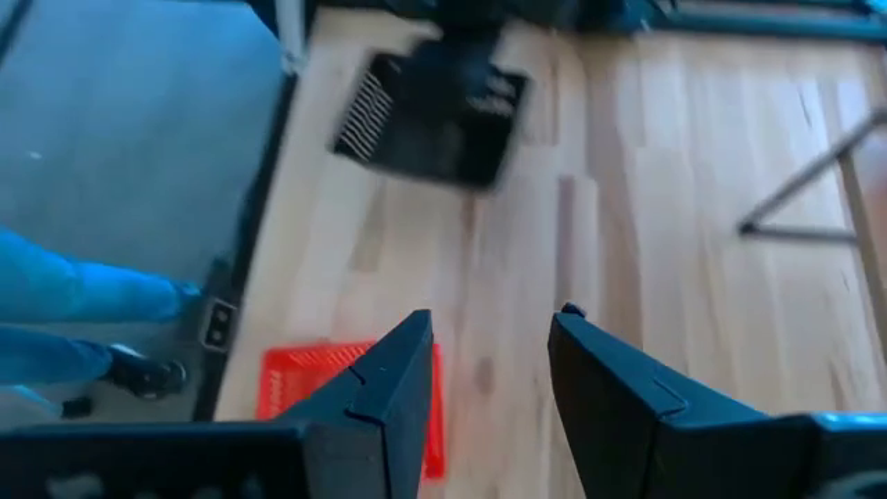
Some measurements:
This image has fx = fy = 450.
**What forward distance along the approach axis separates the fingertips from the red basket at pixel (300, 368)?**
roughly 0.260 m

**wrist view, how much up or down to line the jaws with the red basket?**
0.195 m down

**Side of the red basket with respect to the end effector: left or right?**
left

